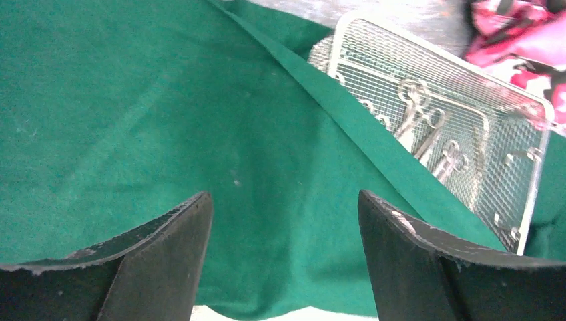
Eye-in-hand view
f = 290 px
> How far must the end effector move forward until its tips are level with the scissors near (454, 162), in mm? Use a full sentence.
The scissors near (454, 162) lies ahead of the gripper tips, along the gripper axis, by 182 mm.
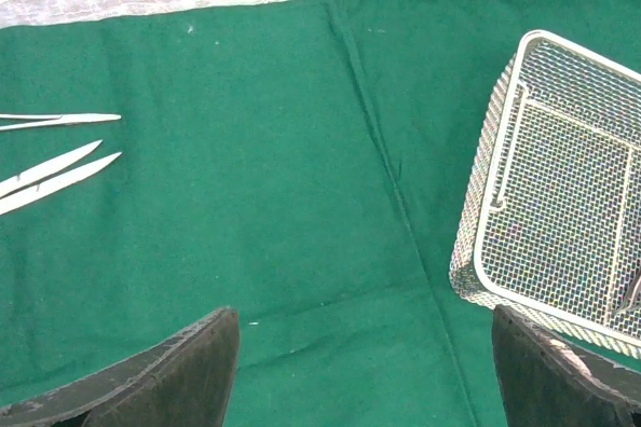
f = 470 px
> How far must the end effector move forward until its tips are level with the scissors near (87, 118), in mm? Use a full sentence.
The scissors near (87, 118) lies ahead of the gripper tips, along the gripper axis, by 246 mm.
